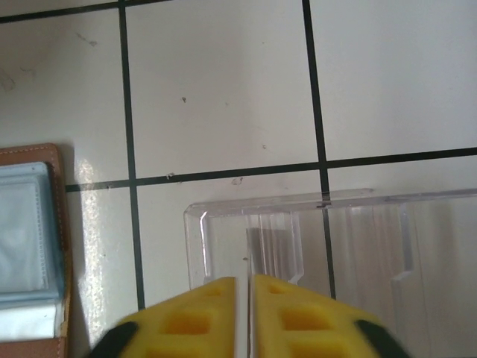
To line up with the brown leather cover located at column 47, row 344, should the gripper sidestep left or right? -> left
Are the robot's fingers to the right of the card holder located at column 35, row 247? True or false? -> True.
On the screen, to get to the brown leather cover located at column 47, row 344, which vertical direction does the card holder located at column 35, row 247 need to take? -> down
